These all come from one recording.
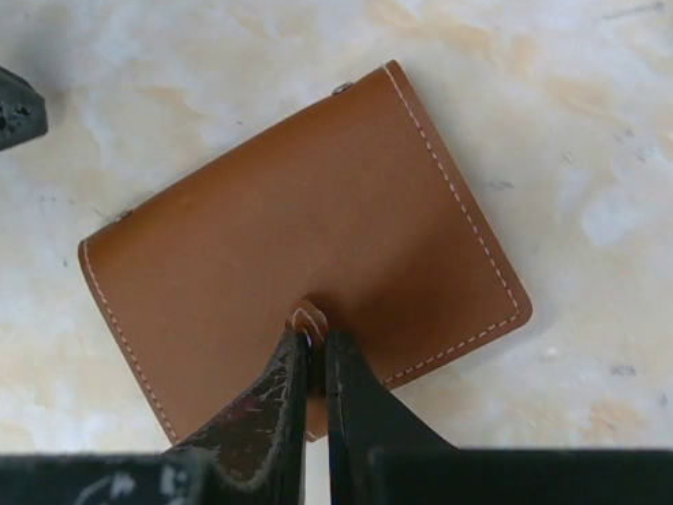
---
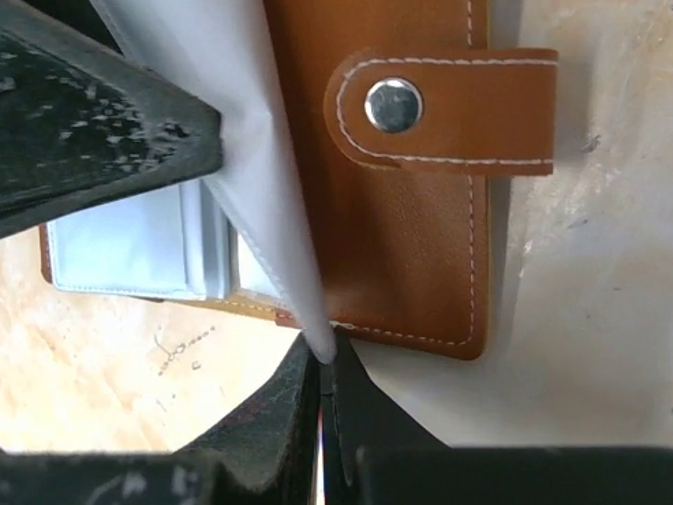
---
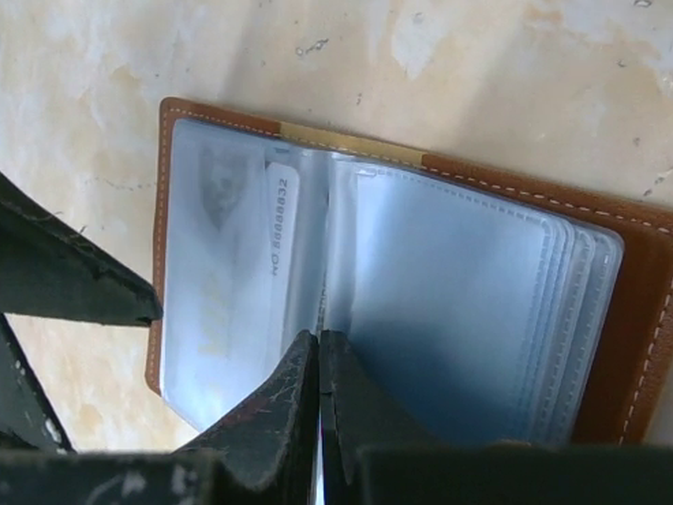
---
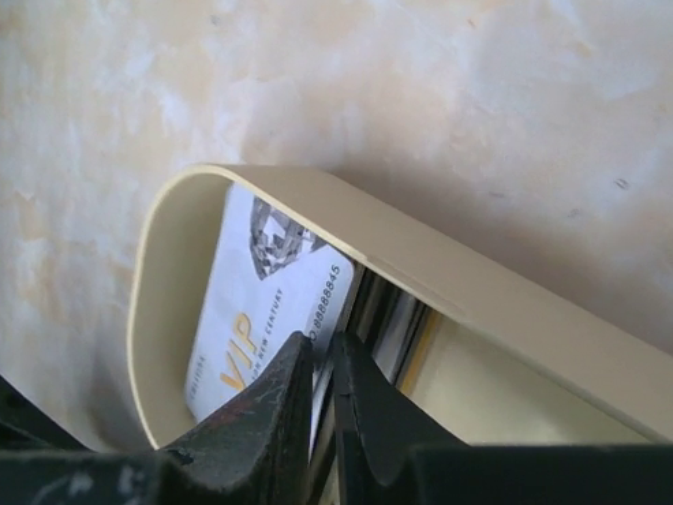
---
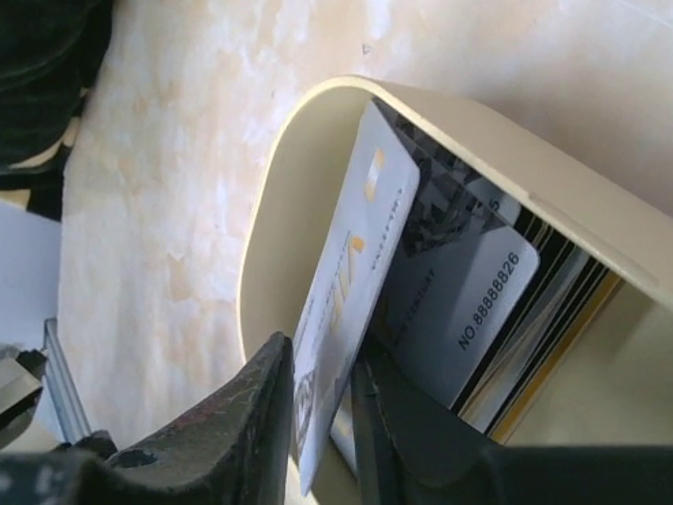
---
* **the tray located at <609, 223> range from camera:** 10 cm
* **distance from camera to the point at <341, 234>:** 14 cm
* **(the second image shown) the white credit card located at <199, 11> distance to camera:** 13 cm
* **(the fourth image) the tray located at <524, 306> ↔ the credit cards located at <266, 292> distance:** 7 cm
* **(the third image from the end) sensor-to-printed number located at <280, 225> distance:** 15 cm
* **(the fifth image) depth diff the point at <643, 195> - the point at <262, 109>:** -14 cm
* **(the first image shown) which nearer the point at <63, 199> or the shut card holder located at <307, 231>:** the shut card holder located at <307, 231>
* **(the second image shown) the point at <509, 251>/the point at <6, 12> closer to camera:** the point at <6, 12>
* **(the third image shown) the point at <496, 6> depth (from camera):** 12 cm
